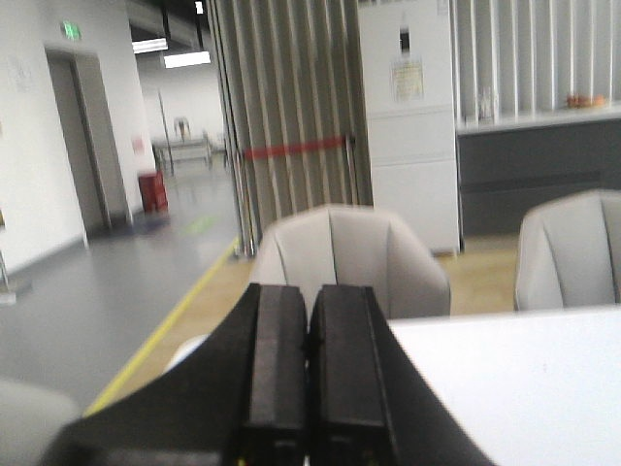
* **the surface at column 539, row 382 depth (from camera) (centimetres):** 70.2
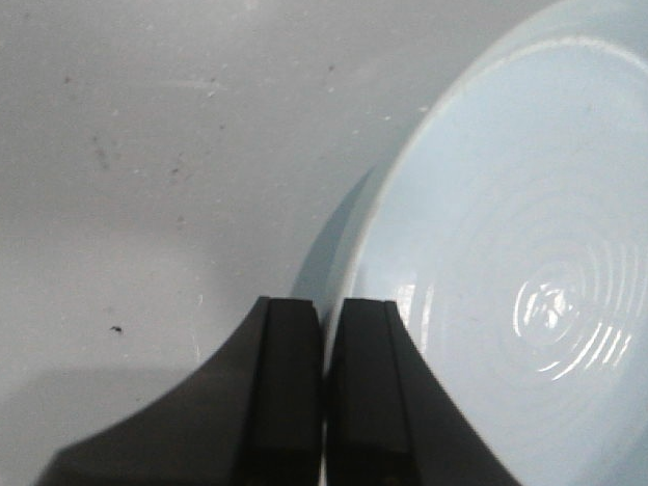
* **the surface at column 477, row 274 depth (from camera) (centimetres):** 15.6
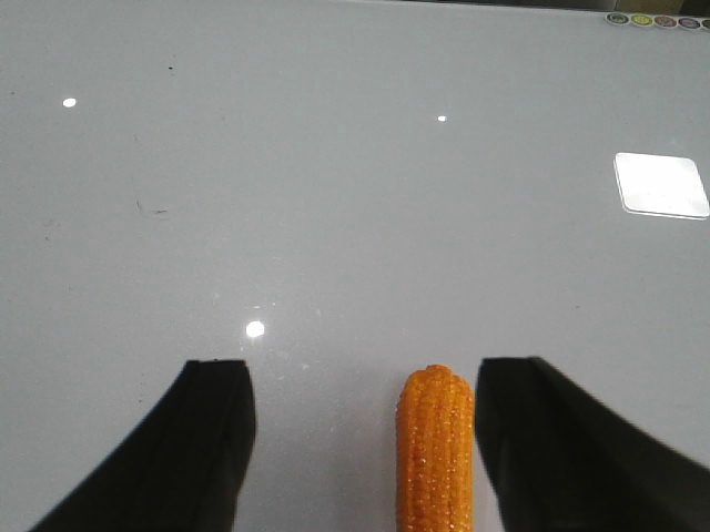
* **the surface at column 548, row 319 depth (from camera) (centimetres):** 40.8
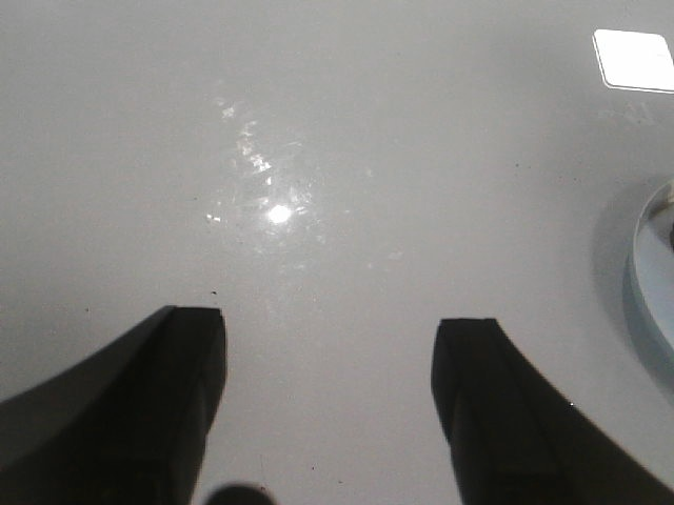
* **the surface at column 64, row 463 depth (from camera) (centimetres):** 6.6
